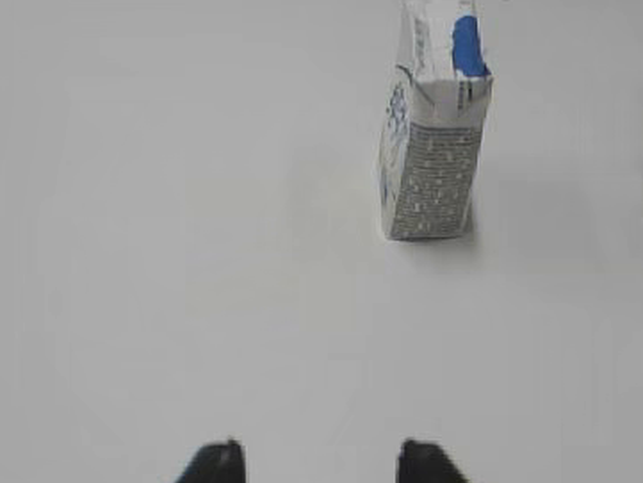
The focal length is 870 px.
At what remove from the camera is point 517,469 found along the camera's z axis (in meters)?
0.373

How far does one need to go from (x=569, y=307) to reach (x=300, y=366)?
13.8cm

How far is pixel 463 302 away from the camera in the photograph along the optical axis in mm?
433

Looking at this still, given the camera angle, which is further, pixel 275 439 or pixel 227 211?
pixel 227 211

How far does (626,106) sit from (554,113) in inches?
1.79

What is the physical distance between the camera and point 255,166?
1.617ft

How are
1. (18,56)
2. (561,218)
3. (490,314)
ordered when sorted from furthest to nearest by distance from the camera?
(18,56), (561,218), (490,314)

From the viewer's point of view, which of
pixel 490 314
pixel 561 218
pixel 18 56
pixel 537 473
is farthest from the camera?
pixel 18 56

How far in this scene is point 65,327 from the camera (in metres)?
0.413

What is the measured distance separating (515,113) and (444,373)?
0.198 m

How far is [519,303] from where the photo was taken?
0.434m

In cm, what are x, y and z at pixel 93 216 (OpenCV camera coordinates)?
(-12.1, -1.3, 46.2)

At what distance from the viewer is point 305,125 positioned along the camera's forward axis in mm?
518

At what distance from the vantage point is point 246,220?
0.464 metres

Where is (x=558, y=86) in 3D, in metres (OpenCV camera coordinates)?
(0.147, -0.096, 0.552)

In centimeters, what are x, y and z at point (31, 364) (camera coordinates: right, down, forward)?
(-13.3, 5.6, 39.8)

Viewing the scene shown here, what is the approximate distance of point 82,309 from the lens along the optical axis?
0.420 m

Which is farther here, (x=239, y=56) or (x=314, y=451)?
(x=239, y=56)

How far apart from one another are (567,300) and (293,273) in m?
0.137

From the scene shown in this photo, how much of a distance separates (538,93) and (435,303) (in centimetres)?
18.3

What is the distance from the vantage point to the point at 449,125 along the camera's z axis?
1.306 feet

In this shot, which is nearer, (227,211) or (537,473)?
(537,473)

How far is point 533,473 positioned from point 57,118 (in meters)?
0.330
